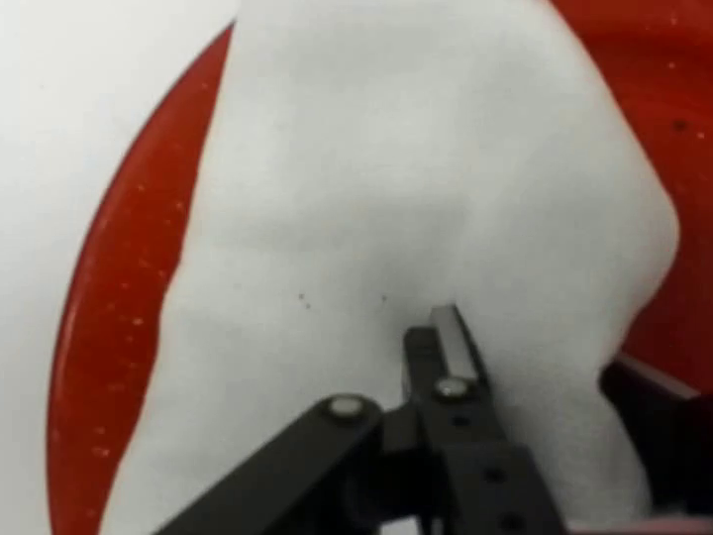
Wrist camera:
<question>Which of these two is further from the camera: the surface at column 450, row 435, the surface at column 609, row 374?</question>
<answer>surface at column 609, row 374</answer>
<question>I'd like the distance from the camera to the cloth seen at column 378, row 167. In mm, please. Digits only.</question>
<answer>158</answer>
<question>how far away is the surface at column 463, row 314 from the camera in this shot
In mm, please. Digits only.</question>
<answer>152</answer>
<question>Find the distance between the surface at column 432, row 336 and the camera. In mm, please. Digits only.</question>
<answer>147</answer>
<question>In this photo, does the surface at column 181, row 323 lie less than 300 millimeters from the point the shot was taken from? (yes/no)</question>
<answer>Yes.</answer>
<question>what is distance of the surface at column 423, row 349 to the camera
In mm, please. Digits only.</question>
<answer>142</answer>
